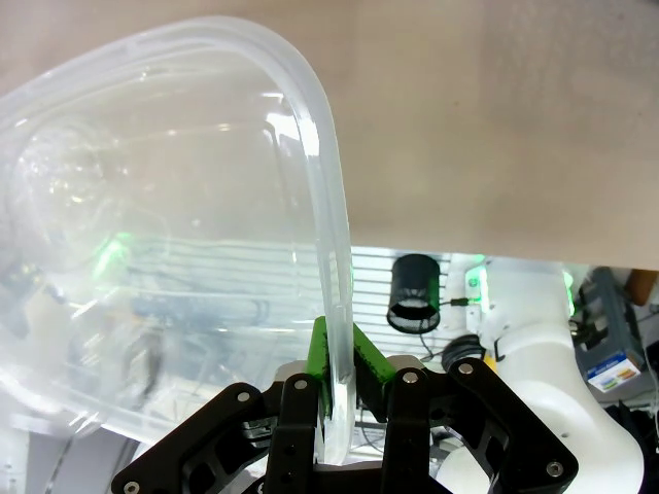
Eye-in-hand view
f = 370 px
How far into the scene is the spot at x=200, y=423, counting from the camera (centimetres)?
Estimated at 9.1 centimetres.
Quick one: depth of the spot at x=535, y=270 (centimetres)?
Approximately 47.7 centimetres.
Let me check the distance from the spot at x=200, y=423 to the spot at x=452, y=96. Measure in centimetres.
About 28.1 centimetres, straight-line.
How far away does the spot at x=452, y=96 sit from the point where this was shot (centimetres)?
26.9 centimetres, roughly.
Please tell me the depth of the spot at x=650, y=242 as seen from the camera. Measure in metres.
Roughly 0.305 metres.
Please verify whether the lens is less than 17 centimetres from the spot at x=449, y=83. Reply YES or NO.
NO
